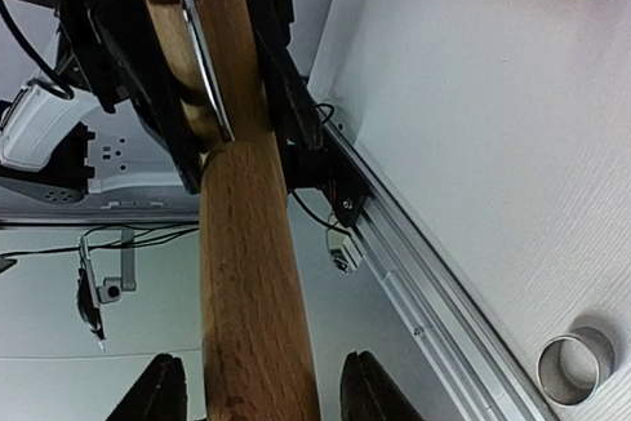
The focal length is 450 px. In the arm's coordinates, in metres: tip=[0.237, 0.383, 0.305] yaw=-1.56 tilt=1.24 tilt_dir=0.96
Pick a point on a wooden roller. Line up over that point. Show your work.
Wooden roller: at (260, 379)
Where the gripper would land: (276, 369)
Error right in the picture ≈ 0.012 m (as if seen from straight overhead; perspective puts the point's pixel left of the landing spot)
Error up in the picture ≈ 0.004 m
Picture right, in the arm's axes = (cos(yaw), sin(yaw)) = (cos(-1.56), sin(-1.56)) = (0.011, -1.000)
Picture up, in the arm's axes = (-sin(yaw), cos(yaw)) = (1.000, 0.011)
Move = error right · picture right + error up · picture up = 0.012 · (0.011, -1.000) + 0.004 · (1.000, 0.011) = (0.004, -0.012) m
New position = tip + move = (0.237, 0.383) + (0.004, -0.012) = (0.241, 0.371) m
Distance to move = √(0.004² + (-0.012)²) = 0.013 m
Already lined up (within 0.02 m)? 0.013 < 0.02, so yes
